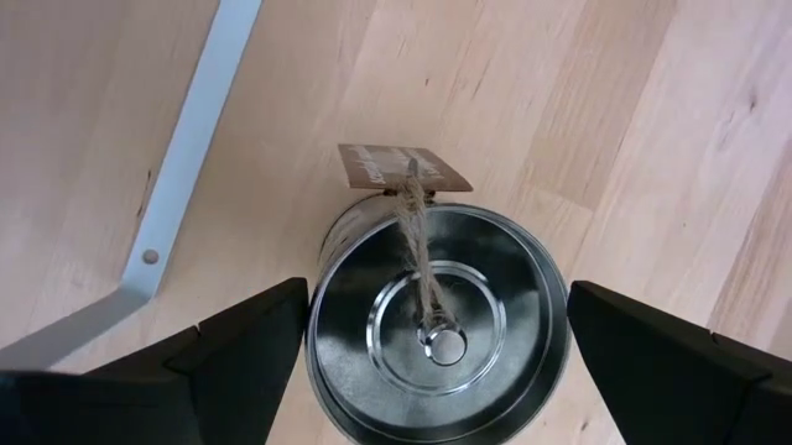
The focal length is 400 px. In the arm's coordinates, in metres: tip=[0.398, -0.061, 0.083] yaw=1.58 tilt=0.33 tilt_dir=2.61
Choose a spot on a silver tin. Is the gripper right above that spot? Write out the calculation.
Silver tin: at (432, 328)
Going straight down, the gripper lands at: (432, 292)
Gap right in the image ~ 0.000 m
Gap up in the image ~ -0.010 m
Image right, in the arm's axes = (cos(yaw), sin(yaw)) = (cos(1.58), sin(1.58)) = (-0.009, 1.000)
Image up, in the arm's axes = (-sin(yaw), cos(yaw)) = (-1.000, -0.009)
Move = gap right * image right + gap up * image up = 0.000 * (-0.009, 1.000) + (-0.010) * (-1.000, -0.009) = (0.010, 0.000) m
New position = tip + move = (0.398, -0.061) + (0.010, 0.000) = (0.408, -0.061) m
Length of the move = sqrt(0.010**2 + 0.000**2) = 0.010 m
Lined up (within 0.02 m)? 0.010 < 0.02, so yes
